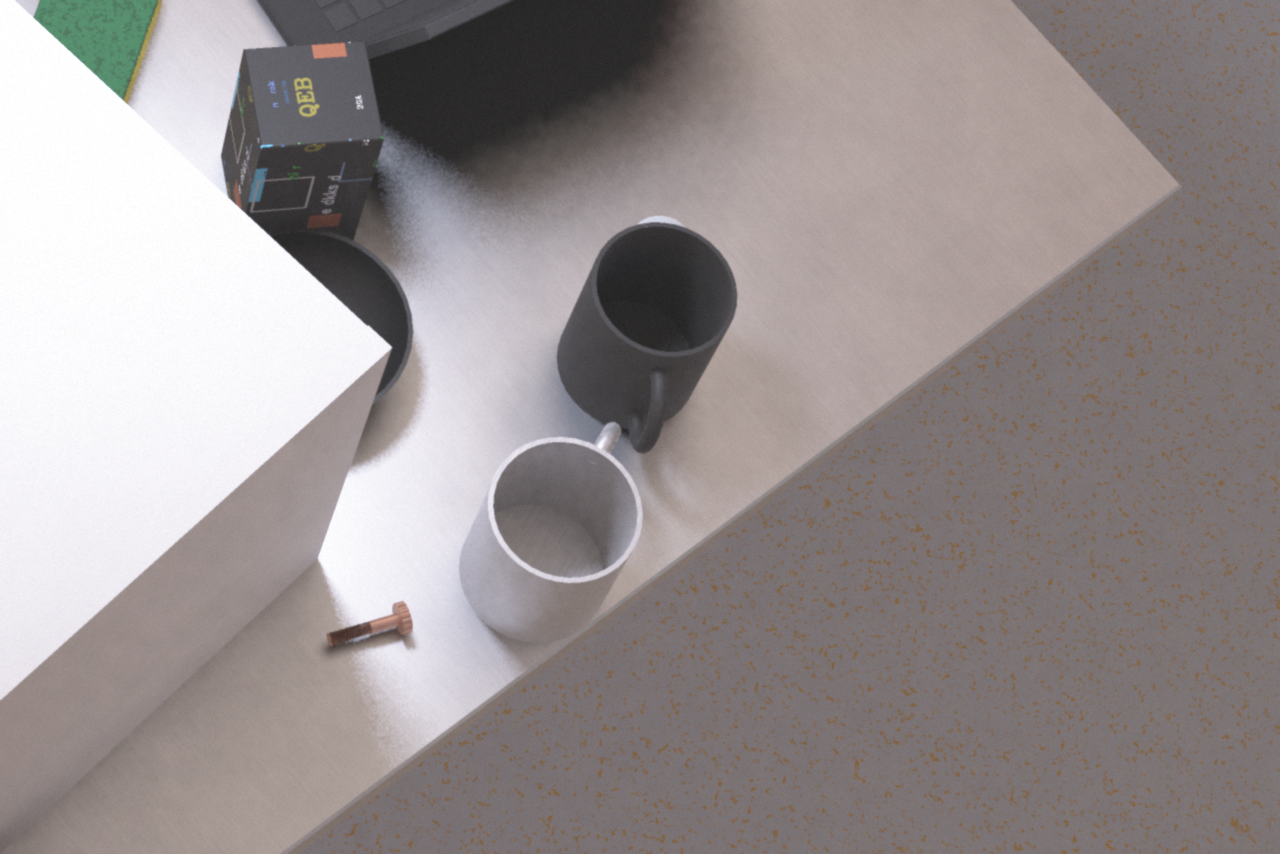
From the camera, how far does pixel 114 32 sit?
1.99 m

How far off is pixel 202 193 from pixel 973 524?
150.3cm

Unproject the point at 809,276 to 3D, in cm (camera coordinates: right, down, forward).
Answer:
(10.8, -9.5, 207.5)

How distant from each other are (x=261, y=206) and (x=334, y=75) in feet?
0.31

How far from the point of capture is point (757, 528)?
301.6 centimetres

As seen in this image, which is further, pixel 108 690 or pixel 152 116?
pixel 152 116

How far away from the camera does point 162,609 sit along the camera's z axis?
66.34 inches

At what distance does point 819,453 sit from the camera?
2.02m

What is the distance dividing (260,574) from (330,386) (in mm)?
208

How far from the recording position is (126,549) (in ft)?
5.22

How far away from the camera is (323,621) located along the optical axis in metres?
1.91

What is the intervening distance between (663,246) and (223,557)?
388mm

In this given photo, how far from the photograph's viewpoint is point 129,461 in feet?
5.28

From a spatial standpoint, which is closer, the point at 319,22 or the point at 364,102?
the point at 364,102

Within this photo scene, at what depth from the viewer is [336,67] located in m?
1.91

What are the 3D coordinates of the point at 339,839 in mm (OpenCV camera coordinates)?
(-258, 354, 2807)

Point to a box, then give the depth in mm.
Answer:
(303, 137), 1887 mm

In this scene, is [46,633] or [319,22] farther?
[319,22]
